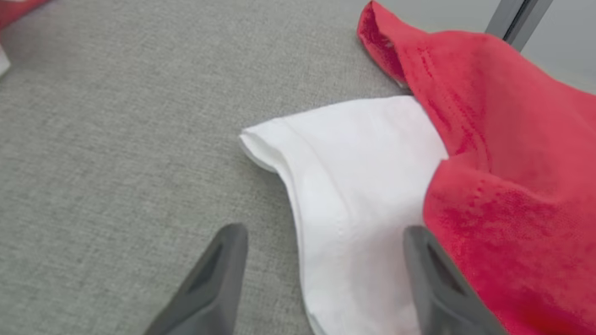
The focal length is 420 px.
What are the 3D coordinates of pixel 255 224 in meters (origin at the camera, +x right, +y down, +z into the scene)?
(-0.015, 0.020, 0.147)

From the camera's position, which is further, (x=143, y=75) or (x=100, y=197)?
(x=143, y=75)

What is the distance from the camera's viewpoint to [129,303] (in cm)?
12.1

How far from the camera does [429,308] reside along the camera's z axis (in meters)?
0.078

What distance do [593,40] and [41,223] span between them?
68.4 centimetres

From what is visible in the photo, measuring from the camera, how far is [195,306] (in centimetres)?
7.9

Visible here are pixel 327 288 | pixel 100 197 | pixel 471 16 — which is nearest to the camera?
pixel 327 288

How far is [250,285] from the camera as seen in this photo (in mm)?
130

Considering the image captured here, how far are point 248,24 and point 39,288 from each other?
18.9cm

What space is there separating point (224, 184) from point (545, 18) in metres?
0.591

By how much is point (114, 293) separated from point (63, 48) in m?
0.138

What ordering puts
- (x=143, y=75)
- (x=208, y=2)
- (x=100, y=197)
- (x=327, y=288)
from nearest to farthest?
(x=327, y=288) < (x=100, y=197) < (x=143, y=75) < (x=208, y=2)

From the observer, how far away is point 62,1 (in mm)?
246

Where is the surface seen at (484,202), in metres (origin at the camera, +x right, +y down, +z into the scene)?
(0.055, 0.010, 0.116)

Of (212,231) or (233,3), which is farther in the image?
(233,3)

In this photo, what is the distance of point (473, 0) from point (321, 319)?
0.577m

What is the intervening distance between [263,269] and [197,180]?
0.045 m

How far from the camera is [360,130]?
178 mm

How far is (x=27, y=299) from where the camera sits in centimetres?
11.9

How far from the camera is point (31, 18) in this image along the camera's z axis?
0.225m

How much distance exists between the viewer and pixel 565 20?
55.7 centimetres

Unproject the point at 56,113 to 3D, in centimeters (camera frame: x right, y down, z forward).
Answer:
(-9.5, -2.1, 17.5)

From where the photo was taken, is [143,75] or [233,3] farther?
[233,3]
